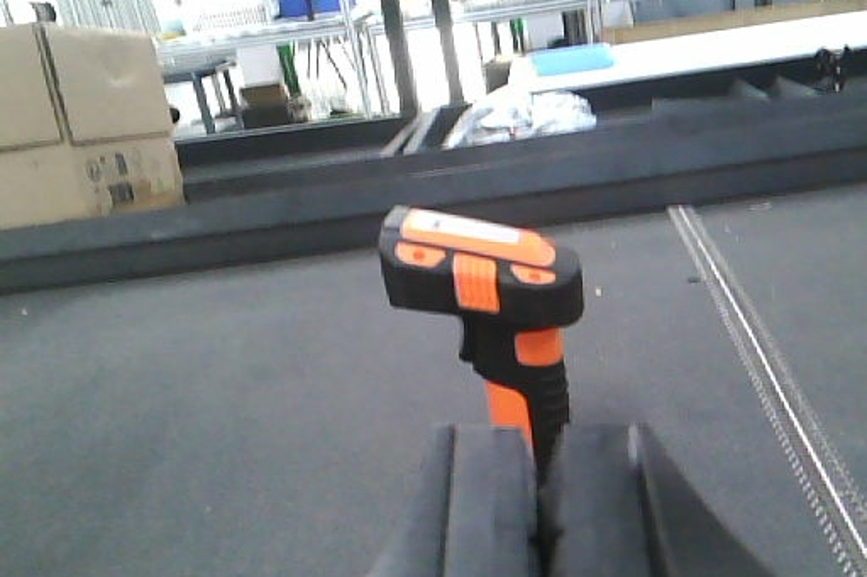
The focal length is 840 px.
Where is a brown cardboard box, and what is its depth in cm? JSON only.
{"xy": [88, 149], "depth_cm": 100.7}
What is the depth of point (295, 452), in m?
0.582
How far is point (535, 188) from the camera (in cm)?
95.3
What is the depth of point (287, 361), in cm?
72.1
